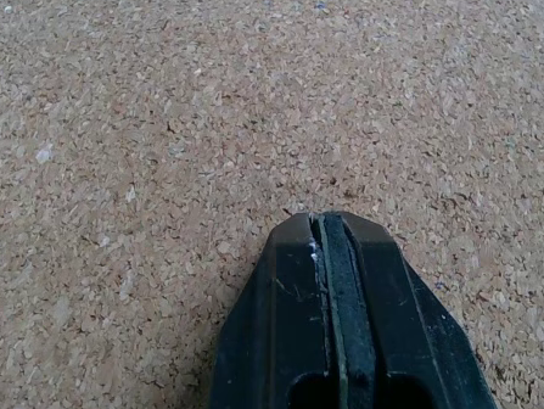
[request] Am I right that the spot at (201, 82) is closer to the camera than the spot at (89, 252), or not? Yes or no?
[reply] No.
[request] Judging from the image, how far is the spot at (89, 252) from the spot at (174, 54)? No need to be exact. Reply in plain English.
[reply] Just about 6 cm.
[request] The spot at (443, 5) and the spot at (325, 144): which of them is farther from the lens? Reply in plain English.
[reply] the spot at (443, 5)
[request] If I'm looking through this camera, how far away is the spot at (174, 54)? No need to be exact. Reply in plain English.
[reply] About 13 cm.
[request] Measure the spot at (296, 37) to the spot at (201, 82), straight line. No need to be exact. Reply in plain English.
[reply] That's roughly 3 cm.
